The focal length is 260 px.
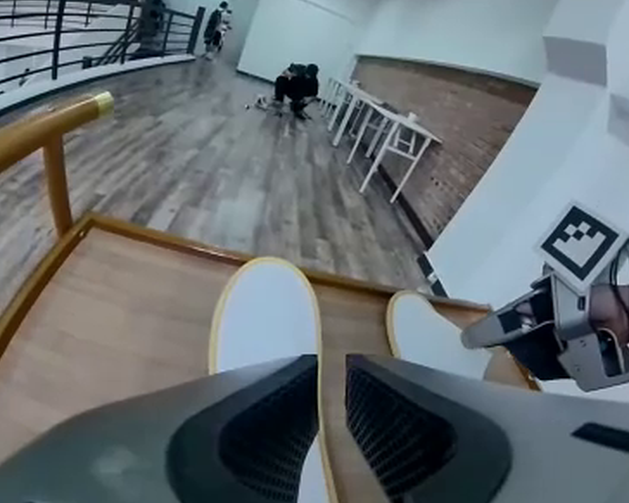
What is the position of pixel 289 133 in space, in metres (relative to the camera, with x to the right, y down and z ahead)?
(-0.311, -1.413, 2.962)

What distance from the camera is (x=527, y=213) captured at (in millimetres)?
1063

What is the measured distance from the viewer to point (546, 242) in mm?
187

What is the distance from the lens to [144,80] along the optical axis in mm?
2767

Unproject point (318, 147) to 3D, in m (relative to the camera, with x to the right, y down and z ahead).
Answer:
(0.046, -1.231, 2.955)

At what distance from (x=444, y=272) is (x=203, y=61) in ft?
19.727

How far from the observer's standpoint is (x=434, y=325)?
0.334 meters

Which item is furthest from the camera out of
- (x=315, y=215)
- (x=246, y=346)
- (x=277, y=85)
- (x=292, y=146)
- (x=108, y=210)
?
(x=277, y=85)

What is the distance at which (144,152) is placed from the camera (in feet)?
5.128

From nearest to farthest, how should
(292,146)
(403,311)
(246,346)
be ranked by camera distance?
(246,346)
(403,311)
(292,146)

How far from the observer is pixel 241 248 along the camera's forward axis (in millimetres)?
1284

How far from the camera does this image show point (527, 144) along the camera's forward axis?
108.5 centimetres

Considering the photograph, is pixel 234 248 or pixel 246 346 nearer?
pixel 246 346

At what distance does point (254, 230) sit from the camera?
1419 millimetres

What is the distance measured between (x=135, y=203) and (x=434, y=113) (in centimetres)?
257.4

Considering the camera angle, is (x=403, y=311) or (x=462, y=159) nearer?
(x=403, y=311)

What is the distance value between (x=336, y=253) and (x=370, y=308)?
1205mm

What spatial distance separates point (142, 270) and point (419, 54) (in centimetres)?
338.2

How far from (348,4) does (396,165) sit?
388.8cm

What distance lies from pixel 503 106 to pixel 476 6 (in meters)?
1.195

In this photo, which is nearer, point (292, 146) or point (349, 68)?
point (292, 146)

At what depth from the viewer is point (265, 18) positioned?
3884 millimetres

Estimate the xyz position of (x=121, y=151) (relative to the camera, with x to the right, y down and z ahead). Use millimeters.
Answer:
(-1311, -652, 1478)
